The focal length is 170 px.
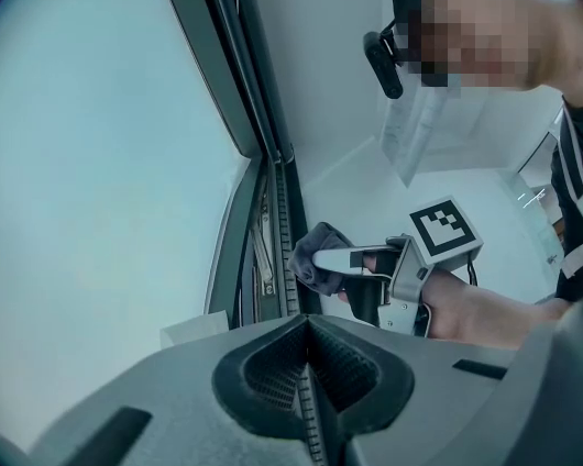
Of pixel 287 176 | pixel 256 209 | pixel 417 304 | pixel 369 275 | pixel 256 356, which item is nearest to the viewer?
pixel 256 356

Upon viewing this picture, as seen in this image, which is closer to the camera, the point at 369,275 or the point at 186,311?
the point at 369,275

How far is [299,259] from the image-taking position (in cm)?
22.6

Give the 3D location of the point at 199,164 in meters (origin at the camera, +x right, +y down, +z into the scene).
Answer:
(-0.155, -0.115, 0.252)

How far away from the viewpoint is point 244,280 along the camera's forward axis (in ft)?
0.892

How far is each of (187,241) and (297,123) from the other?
411 millimetres

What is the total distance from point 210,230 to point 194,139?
156 millimetres

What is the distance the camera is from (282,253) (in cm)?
27.5

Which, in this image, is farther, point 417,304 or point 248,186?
point 248,186

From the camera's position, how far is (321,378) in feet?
0.276

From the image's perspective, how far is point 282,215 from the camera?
31.1 centimetres

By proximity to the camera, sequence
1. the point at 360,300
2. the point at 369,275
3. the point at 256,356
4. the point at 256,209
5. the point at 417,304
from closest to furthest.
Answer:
the point at 256,356
the point at 417,304
the point at 369,275
the point at 360,300
the point at 256,209

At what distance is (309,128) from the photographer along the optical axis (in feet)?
1.424

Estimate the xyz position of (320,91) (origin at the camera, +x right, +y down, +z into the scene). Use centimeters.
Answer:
(6.8, -36.4, 34.7)

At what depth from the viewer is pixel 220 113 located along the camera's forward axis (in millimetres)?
287

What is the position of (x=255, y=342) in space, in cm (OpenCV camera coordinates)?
(-1.8, 5.3, 7.1)

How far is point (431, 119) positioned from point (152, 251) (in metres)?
1.116

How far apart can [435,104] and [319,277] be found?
96.5 cm

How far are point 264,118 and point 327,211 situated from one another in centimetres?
22.7

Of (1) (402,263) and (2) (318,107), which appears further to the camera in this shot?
(2) (318,107)

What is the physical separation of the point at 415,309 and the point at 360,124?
0.513 m

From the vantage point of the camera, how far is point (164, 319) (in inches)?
6.39

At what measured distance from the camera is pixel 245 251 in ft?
0.926
